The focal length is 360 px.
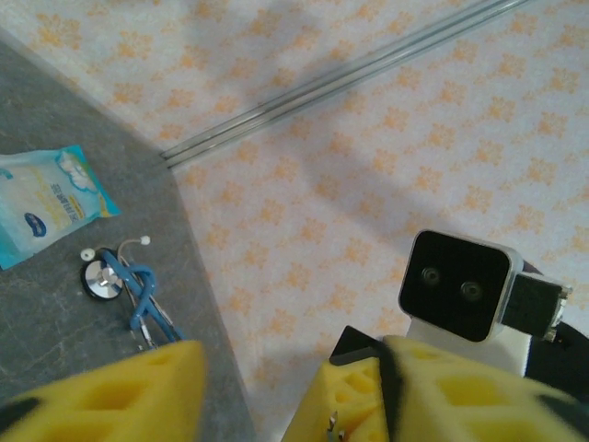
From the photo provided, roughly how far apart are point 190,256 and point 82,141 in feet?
0.867

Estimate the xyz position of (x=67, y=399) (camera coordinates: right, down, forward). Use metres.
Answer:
(-0.040, 0.032, 0.064)

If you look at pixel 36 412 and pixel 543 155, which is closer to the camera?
pixel 36 412

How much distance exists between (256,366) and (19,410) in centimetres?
66.9

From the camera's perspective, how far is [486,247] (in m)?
0.150

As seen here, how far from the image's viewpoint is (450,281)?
15.9 centimetres

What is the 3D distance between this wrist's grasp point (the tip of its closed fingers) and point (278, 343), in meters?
0.623

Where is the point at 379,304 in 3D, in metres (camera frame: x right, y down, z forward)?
(0.166, 0.152, 0.669)

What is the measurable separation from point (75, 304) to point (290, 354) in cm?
43.2

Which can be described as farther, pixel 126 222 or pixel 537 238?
pixel 537 238

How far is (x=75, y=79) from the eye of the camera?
513 mm

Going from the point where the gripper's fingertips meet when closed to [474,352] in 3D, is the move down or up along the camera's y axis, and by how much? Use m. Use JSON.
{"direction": "down", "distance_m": 0.021}

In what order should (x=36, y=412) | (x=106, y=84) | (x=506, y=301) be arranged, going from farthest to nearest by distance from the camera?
1. (x=106, y=84)
2. (x=506, y=301)
3. (x=36, y=412)

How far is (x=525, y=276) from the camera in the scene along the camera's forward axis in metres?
0.146

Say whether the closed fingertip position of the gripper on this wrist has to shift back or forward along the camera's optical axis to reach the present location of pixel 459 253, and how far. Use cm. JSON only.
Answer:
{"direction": "forward", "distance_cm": 6.3}

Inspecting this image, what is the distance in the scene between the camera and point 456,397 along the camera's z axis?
0.071 m

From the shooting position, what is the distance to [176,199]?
0.707 meters

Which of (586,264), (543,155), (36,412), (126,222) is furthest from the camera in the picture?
(543,155)

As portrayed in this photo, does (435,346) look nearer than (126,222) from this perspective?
Yes

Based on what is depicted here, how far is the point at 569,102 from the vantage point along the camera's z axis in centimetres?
67.5

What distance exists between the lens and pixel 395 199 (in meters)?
0.703

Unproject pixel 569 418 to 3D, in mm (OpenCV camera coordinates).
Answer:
(43, 31, 56)

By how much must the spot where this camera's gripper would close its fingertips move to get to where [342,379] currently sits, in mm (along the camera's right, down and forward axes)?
(17, 19, 29)

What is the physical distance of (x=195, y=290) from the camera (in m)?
0.610

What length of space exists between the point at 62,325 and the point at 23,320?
37 millimetres

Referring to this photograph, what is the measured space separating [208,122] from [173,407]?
0.732 meters

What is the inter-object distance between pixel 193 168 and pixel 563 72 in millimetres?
762
